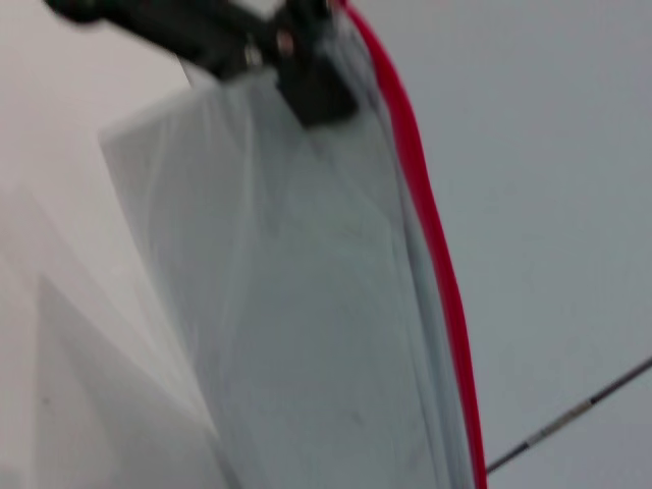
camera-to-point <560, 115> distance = 0.343 m
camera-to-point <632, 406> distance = 0.346 m
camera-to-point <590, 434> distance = 0.346 m
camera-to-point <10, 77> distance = 0.294 m
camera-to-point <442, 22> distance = 0.333 m
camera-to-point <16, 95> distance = 0.295 m
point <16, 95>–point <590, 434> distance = 0.345 m
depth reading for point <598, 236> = 0.349 m
